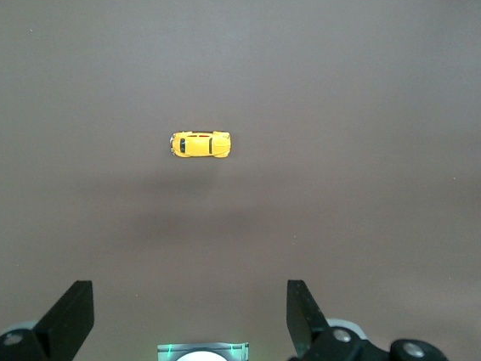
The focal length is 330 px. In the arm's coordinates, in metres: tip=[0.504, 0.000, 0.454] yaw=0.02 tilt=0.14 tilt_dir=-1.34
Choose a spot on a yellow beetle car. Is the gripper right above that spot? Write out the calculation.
Yellow beetle car: at (185, 143)
Spot straight below the gripper: (198, 141)
Error right in the image ≈ -0.023 m
Error up in the image ≈ -0.004 m
Image right, in the arm's axes = (cos(yaw), sin(yaw)) = (cos(0.02), sin(0.02)) = (1.000, 0.020)
Image up, in the arm's axes = (-sin(yaw), cos(yaw)) = (-0.020, 1.000)
Move = error right · image right + error up · image up = -0.023 · (1.000, 0.020) + (-0.004) · (-0.020, 1.000) = (-0.023, -0.004) m
Target = tip + move = (0.504, 0.000) + (-0.023, -0.004) = (0.481, -0.004) m
Length of the move = √((-0.023)² + (-0.004)²) = 0.023 m
Lined up (within 0.02 m)? 0.023 ≥ 0.02, so no
